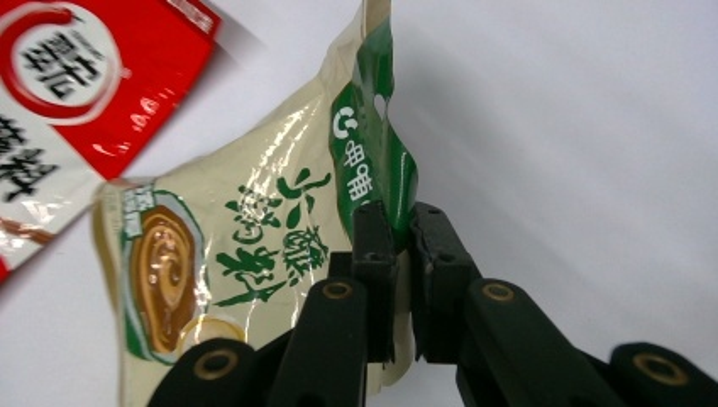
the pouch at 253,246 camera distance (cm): 16.2
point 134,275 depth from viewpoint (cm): 16.0
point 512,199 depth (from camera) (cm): 16.4
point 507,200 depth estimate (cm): 16.4
